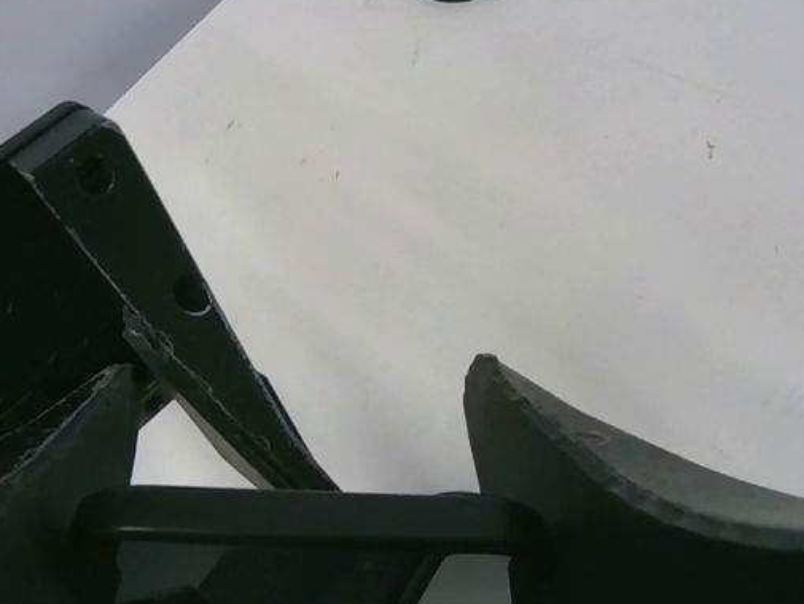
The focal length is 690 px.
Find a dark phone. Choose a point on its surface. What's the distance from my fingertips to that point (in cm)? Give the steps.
Where the fingertips would meet: pixel (310, 372), depth: about 14.9 cm
Dark phone: pixel (309, 517), depth: about 9.4 cm
Forward = object depth - fingertip depth = 9.4 - 14.9 = -5.5 cm
Right of the fingertips: about 0.0 cm
Down from the fingertips: about 1.3 cm
Straight-line distance = sqrt(forward^2 + right^2 + down^2) = sqrt((-5.5)^2 + 0.0^2 + 1.3^2) = 5.7 cm
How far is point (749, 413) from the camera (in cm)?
30.5
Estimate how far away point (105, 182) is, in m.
0.136
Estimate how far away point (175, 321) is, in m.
0.143
